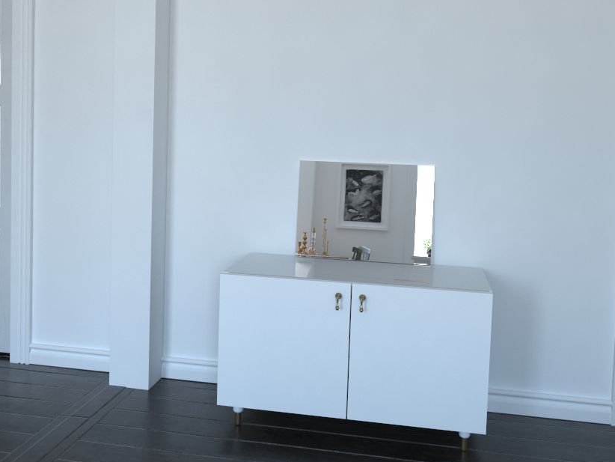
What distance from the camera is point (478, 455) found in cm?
299

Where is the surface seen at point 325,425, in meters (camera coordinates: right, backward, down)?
(0.09, -3.23, 0.92)

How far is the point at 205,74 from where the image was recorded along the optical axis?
3481 millimetres

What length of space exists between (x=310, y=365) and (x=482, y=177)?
1262 mm

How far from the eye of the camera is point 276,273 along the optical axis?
7.37 m

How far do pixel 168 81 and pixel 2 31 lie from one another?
1081mm

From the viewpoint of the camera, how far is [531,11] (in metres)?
3.16

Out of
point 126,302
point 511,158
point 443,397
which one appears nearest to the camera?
point 443,397

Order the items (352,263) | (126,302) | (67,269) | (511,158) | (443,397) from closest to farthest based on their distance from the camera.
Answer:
(443,397)
(511,158)
(126,302)
(67,269)
(352,263)

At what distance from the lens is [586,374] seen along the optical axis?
11.0 ft

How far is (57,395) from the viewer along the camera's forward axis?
3.45 metres

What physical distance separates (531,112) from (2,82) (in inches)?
116

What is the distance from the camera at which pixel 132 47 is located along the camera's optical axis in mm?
3323

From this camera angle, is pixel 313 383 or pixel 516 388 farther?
pixel 516 388

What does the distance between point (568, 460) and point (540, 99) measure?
1652mm

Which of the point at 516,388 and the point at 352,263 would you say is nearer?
the point at 516,388

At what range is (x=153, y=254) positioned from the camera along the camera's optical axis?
11.4 feet

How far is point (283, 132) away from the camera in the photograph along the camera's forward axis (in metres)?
3.45

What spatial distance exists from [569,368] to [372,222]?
1212mm

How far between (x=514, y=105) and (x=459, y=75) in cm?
31

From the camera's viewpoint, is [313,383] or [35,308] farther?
[35,308]

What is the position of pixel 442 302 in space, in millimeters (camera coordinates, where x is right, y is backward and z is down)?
(579, -2874, 302)

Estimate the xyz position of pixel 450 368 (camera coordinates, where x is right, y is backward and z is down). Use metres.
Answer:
(0.61, -2.91, 0.58)
